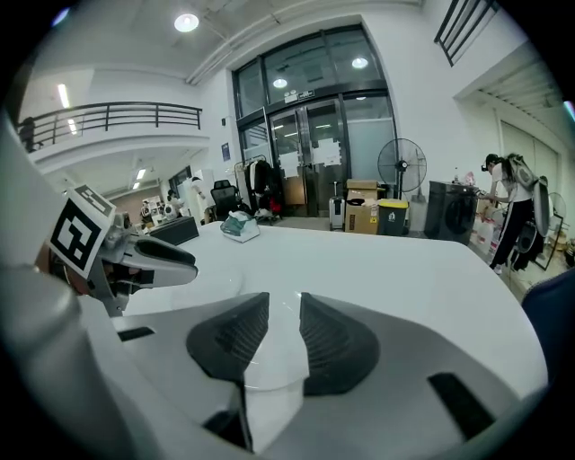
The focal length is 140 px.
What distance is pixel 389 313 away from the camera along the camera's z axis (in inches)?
6.08

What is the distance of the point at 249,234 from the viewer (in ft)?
1.541

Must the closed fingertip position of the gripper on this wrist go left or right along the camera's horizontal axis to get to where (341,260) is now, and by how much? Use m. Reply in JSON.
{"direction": "right", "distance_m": 0.134}

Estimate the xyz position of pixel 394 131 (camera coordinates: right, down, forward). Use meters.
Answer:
(1.921, -1.722, 1.738)

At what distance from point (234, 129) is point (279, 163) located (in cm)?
159.9

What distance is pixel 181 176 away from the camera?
4763mm

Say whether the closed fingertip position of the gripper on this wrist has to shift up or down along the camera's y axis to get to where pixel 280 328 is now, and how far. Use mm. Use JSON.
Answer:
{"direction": "down", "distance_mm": 89}

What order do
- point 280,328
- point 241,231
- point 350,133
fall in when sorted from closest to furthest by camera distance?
point 280,328 < point 241,231 < point 350,133

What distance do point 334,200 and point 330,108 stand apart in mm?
1935

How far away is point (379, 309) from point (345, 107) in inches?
125.74

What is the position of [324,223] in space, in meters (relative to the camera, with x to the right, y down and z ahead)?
(0.751, -0.091, 2.673)

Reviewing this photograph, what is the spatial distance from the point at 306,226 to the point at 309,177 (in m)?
1.092

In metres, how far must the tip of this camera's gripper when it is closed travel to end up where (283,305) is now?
0.124

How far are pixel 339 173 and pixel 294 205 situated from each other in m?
1.252

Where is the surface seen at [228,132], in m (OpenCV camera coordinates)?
(-1.512, -2.454, 2.913)

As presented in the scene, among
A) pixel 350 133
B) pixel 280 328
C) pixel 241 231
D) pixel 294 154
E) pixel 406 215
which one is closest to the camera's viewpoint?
pixel 280 328

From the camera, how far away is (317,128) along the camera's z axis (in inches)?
92.77

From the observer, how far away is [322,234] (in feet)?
1.466

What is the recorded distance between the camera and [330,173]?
102.38 inches

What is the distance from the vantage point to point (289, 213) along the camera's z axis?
3384 millimetres

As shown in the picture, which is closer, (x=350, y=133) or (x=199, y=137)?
(x=350, y=133)

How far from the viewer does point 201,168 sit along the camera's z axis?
3.844m

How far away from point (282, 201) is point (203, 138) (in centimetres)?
305.0

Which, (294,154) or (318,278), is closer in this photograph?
(318,278)

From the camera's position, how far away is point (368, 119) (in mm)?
1888

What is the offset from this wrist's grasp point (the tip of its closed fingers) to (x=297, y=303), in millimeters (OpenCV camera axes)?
(24, 71, 100)
